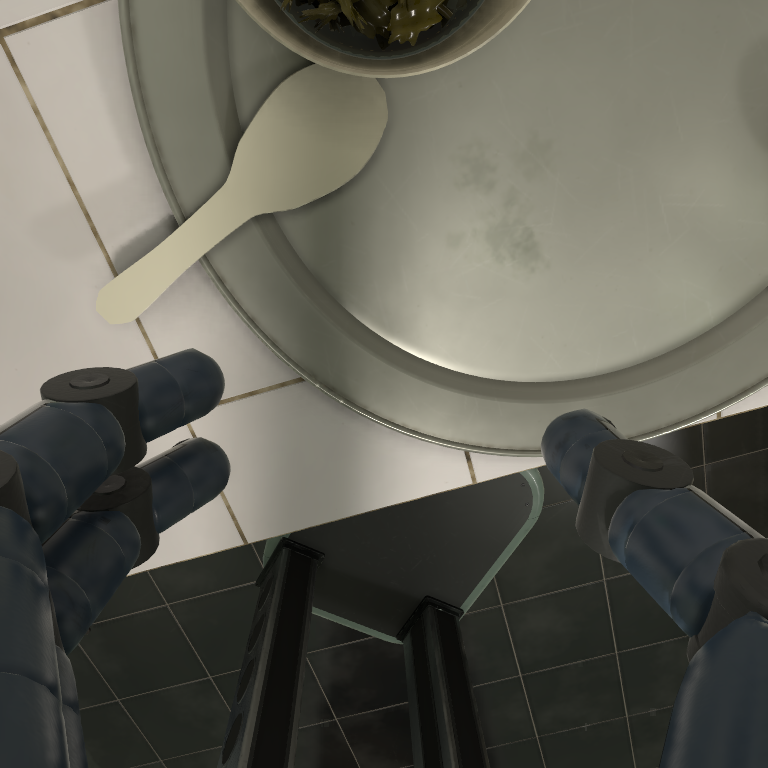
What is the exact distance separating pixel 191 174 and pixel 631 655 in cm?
186.2

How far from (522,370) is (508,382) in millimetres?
14

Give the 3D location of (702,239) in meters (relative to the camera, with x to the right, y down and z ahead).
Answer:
(0.219, -0.099, 0.363)

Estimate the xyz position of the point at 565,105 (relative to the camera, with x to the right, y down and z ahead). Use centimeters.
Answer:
(11.3, -17.3, 32.8)

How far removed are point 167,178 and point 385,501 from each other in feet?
0.931

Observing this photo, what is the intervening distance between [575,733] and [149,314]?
2.022 metres

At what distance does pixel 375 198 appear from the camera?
34.5 centimetres

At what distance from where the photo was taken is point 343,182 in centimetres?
33.0

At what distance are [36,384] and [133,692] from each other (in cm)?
163.4

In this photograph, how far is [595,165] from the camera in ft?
1.122

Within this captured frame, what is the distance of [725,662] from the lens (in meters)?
0.064

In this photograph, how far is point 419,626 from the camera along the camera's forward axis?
3.812ft

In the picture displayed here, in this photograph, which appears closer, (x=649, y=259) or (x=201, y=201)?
(x=201, y=201)

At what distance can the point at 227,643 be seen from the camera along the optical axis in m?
1.557

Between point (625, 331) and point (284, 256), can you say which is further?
point (625, 331)

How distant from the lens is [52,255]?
1.160ft

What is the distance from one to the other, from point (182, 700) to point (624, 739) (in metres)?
1.465

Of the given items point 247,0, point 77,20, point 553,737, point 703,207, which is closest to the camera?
point 247,0

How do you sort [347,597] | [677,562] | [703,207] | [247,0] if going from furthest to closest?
[347,597] → [703,207] → [247,0] → [677,562]

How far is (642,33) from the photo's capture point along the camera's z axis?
0.315 metres

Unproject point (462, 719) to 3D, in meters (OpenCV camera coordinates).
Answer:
(0.140, 0.599, 0.944)

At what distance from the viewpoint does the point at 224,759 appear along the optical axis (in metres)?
0.768

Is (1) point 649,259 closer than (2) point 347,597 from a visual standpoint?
Yes
